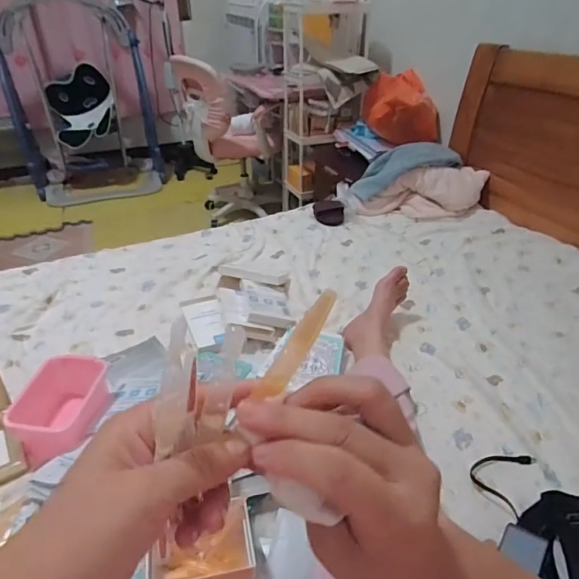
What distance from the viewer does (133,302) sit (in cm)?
108.2

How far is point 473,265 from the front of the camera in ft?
4.025

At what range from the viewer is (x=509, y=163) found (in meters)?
1.483

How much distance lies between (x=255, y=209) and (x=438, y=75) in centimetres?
120.0

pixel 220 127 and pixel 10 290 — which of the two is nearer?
pixel 10 290

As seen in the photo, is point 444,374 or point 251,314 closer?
point 444,374

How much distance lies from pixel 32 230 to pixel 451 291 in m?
2.308

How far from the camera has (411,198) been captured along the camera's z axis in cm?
147.9

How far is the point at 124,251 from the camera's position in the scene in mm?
1284

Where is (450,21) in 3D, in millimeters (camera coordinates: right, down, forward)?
(590, -983, 1651)

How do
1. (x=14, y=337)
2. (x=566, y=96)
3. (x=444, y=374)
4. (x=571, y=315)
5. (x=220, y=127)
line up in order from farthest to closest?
(x=220, y=127)
(x=566, y=96)
(x=571, y=315)
(x=14, y=337)
(x=444, y=374)

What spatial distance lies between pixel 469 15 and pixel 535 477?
5.057ft

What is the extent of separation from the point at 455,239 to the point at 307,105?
1.052 m

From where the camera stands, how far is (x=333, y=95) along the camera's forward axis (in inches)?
75.13

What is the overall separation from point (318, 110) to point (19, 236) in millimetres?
1743

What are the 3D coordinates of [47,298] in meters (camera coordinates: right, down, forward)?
(-0.590, 0.023, 1.088)

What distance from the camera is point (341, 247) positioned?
1314 millimetres

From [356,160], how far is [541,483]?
1496 millimetres

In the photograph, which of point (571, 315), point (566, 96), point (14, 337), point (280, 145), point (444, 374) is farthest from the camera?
point (280, 145)

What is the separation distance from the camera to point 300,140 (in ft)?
6.795

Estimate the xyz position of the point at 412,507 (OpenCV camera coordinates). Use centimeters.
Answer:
(5.0, 8.8, 18.3)

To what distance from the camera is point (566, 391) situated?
831 millimetres

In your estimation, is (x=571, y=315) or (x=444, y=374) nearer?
(x=444, y=374)
